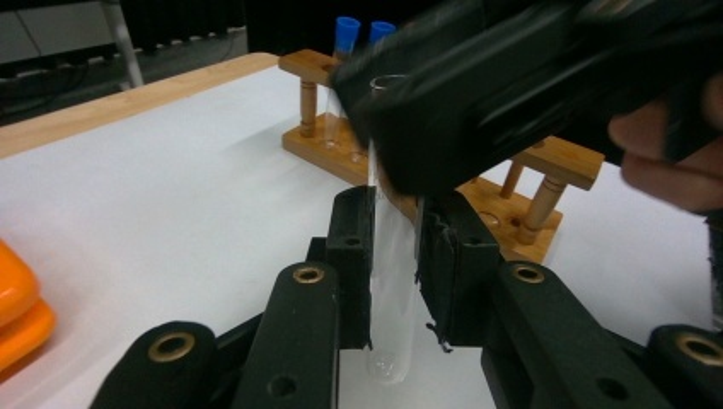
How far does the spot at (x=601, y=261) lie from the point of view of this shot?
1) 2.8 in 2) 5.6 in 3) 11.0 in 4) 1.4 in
3)
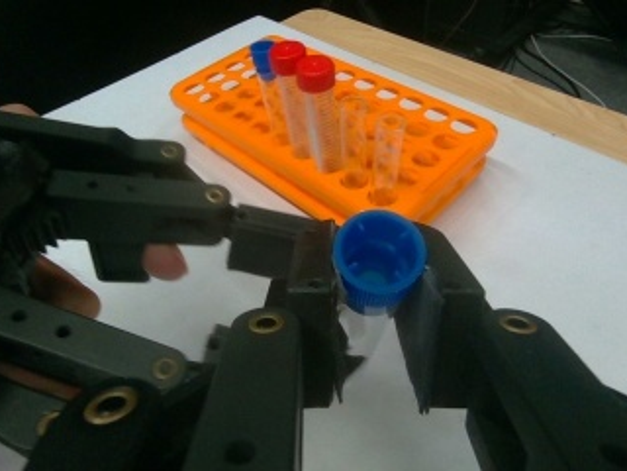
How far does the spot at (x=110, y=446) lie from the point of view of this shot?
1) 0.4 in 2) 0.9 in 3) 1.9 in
3)
